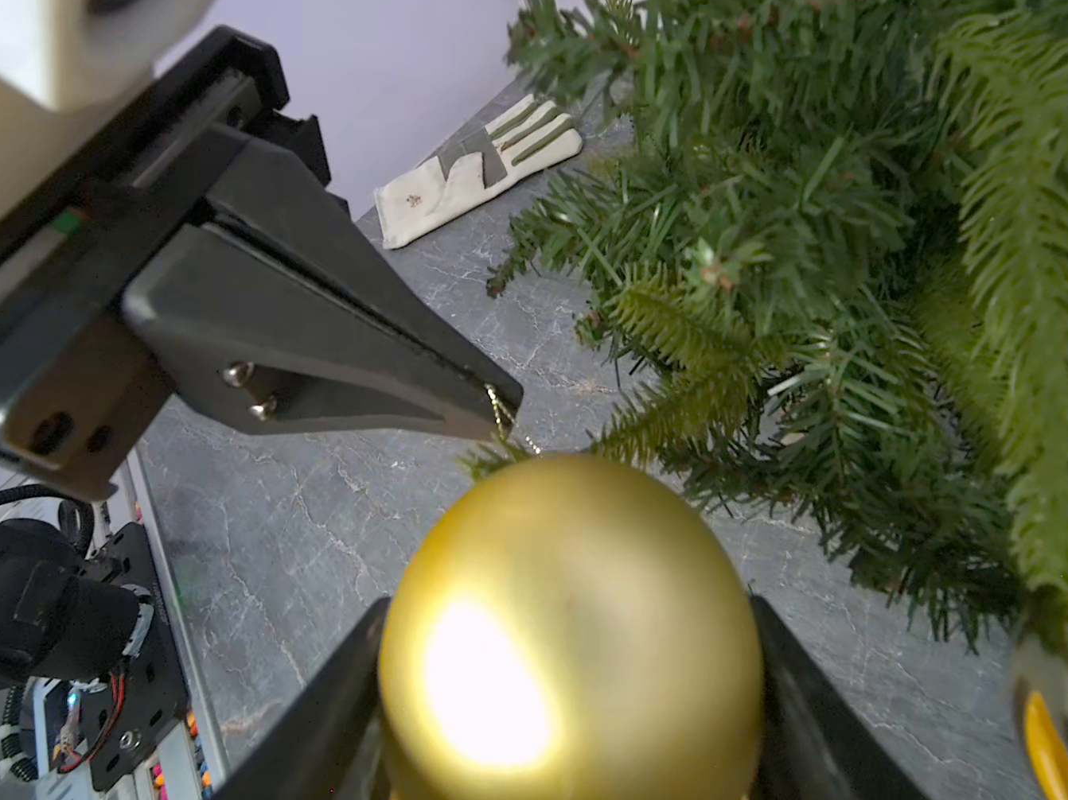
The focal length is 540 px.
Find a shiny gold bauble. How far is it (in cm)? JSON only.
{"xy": [570, 668], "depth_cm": 6.5}
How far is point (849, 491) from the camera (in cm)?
14.7
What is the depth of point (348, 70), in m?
0.64
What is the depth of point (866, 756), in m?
0.07
